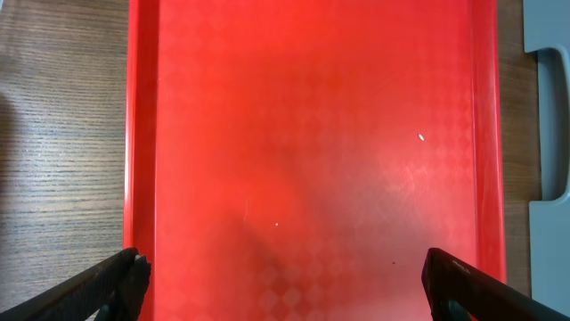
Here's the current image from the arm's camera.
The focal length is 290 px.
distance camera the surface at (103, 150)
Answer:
Looks like 17.5 centimetres.
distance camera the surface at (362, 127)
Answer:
Looks like 22.7 centimetres.
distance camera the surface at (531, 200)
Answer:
Looks like 28.5 centimetres.
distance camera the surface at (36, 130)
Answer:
Looks like 16.5 centimetres.
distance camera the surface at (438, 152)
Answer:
Looks like 25.0 centimetres.
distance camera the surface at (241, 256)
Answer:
Looks like 19.5 centimetres.
